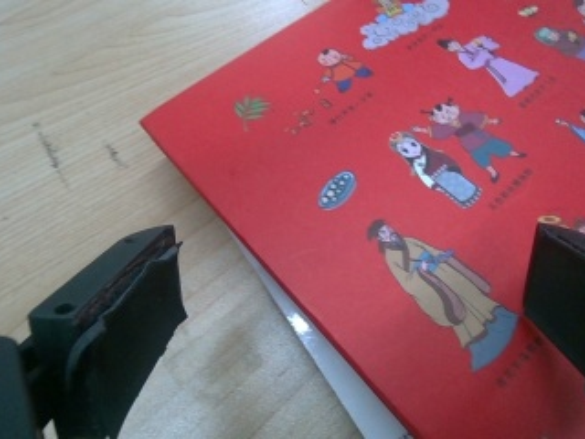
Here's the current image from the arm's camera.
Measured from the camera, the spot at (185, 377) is 12.0 cm away.
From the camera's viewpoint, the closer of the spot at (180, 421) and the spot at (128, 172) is the spot at (180, 421).
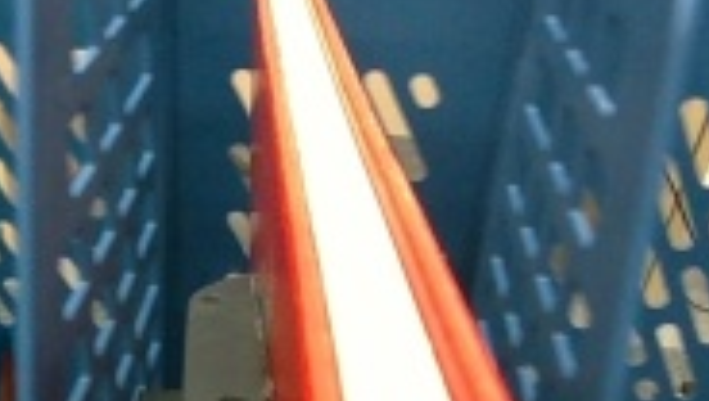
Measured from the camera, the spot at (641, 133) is 11.4 cm away.
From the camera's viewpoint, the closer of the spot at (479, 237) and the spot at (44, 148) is the spot at (44, 148).
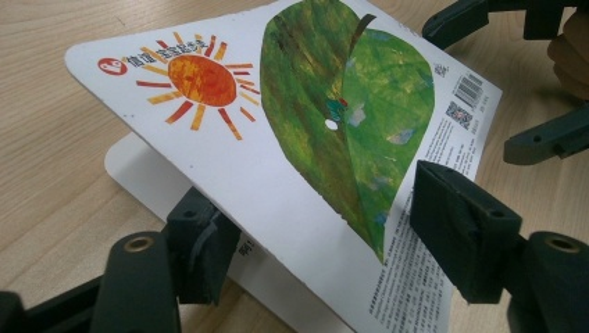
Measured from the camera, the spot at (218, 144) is 8.0 cm away.
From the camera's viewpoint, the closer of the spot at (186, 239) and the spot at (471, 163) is the spot at (186, 239).
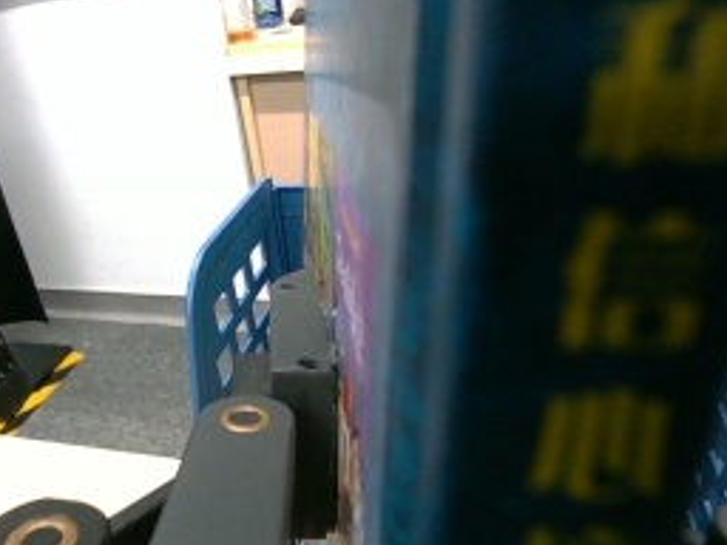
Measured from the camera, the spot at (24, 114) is 149.2 cm away.
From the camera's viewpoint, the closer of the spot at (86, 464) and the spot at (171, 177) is the spot at (86, 464).
